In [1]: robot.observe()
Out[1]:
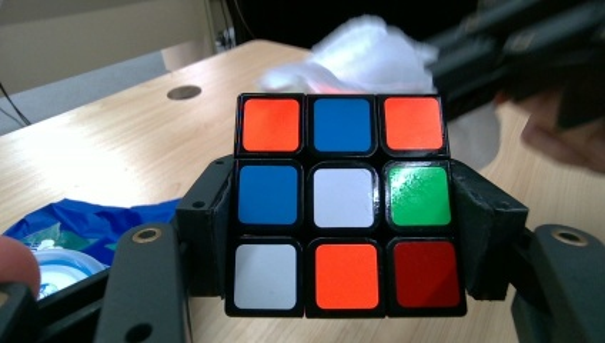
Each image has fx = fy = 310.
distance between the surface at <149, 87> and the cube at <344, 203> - 474 mm
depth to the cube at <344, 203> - 86 mm
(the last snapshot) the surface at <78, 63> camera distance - 1345 mm
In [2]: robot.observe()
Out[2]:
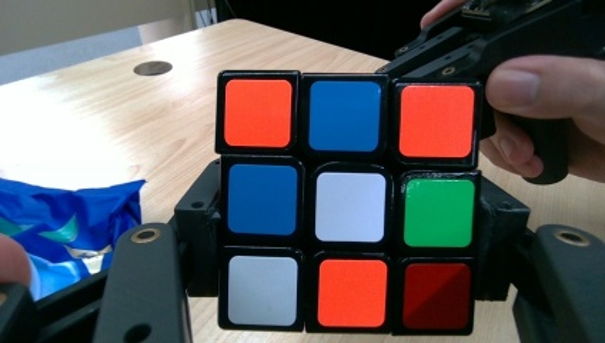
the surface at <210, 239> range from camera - 73 mm
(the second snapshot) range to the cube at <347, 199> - 71 mm
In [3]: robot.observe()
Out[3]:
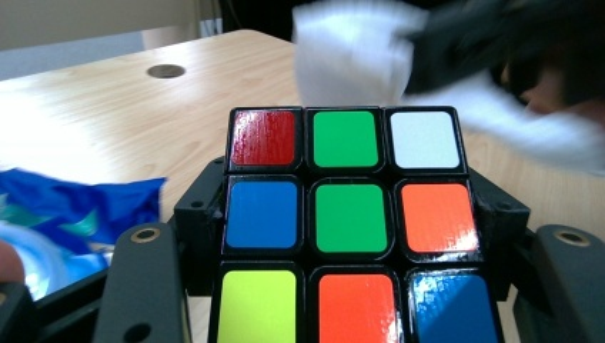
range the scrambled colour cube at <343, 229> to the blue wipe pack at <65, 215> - 192 mm
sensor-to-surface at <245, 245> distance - 74 mm
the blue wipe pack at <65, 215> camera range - 188 mm
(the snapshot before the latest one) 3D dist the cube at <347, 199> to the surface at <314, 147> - 14 mm
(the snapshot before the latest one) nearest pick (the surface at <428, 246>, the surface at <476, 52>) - the surface at <428, 246>
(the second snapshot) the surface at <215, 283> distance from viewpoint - 76 mm
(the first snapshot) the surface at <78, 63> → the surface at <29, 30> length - 196 mm
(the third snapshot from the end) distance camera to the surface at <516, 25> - 120 mm
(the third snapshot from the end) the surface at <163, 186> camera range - 292 mm
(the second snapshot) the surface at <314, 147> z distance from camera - 72 mm
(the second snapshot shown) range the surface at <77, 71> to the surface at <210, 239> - 448 mm
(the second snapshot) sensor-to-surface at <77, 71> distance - 400 mm
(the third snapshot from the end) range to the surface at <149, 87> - 470 mm
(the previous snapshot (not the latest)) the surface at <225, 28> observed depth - 558 mm
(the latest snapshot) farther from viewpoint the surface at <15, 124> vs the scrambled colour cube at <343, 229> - the surface at <15, 124>
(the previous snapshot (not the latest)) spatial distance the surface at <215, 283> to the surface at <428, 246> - 52 mm
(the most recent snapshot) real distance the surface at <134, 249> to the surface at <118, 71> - 425 mm
